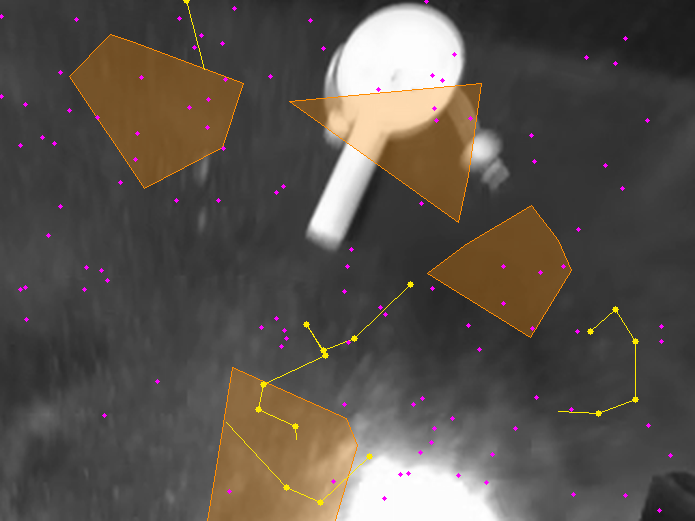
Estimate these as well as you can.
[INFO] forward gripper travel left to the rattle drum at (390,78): 9.1 inches
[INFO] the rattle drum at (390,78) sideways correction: 1.0 inches to the right
